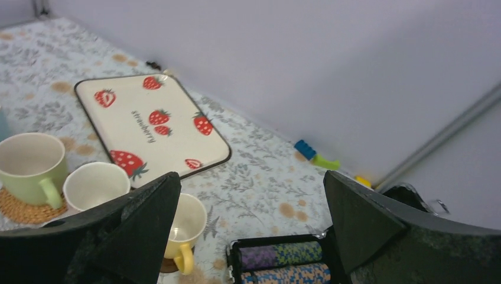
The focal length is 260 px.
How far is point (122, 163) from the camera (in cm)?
52.5
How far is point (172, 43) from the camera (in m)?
0.735
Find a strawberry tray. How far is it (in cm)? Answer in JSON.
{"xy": [160, 138], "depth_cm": 60.6}
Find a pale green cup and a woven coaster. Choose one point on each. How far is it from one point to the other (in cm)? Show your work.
Pale green cup: at (33, 167), depth ≈ 41.1 cm
Woven coaster: at (25, 213), depth ≈ 40.3 cm
Gap in the image plane ≈ 7.3 cm
Depth gap = 41.1 - 40.3 = 0.8 cm
Total distance = √(gap in the image plane² + depth gap²) = √(7.3² + 0.8²) = 7.3 cm
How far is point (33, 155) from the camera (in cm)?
40.4
